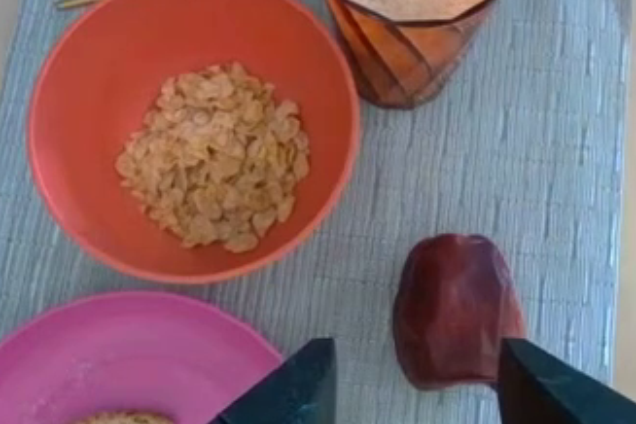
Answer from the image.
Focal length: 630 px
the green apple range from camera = Green apple not visible.
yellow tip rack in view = No.
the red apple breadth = 62 millimetres.
